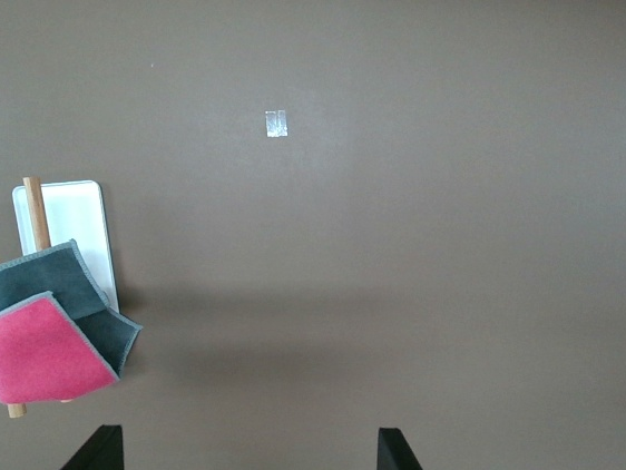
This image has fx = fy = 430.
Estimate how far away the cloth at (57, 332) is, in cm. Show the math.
Physical size: about 15.7 cm
Edges: (30, 254), (79, 394)
Size in pixels = sqrt((79 - 30)^2 + (394 - 254)^2) = 148 px
Distance from the camera = focal length * physical size / size in pixels = 430 * 15.7 / 148 = 45.6 cm
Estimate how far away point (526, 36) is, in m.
0.504
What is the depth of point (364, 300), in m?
0.555
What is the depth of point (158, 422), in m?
0.578
